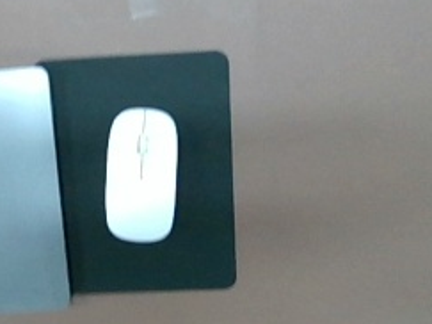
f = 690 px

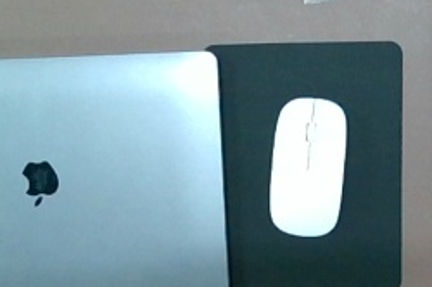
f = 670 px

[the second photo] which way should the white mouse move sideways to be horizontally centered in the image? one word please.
left
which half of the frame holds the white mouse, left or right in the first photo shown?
left
